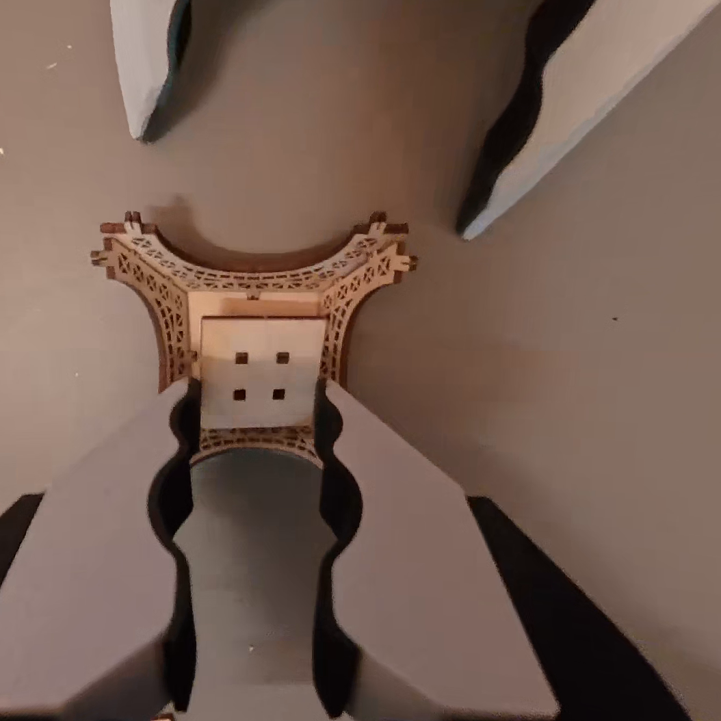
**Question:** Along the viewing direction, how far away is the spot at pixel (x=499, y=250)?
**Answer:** 6.8 inches.

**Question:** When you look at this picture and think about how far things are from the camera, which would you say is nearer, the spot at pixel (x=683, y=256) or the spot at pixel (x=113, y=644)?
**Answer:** The spot at pixel (x=113, y=644).

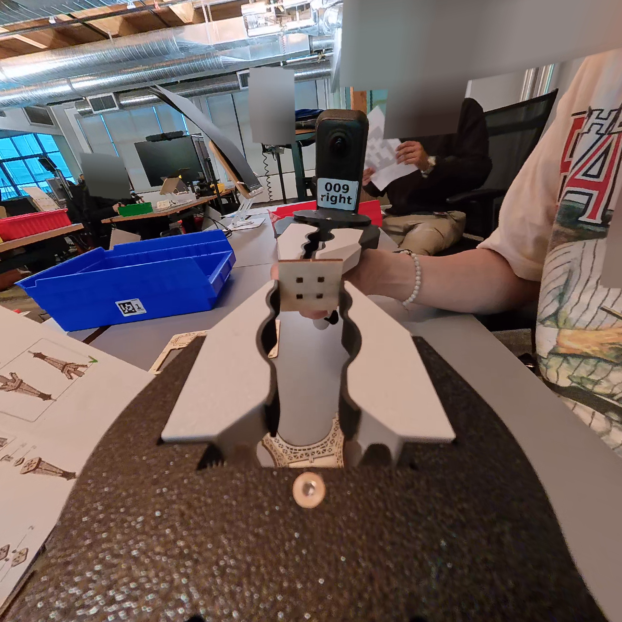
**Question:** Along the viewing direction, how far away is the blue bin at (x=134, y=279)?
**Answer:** 16.6 inches.

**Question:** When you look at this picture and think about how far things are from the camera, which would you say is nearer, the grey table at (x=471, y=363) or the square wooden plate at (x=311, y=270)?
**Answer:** The square wooden plate.

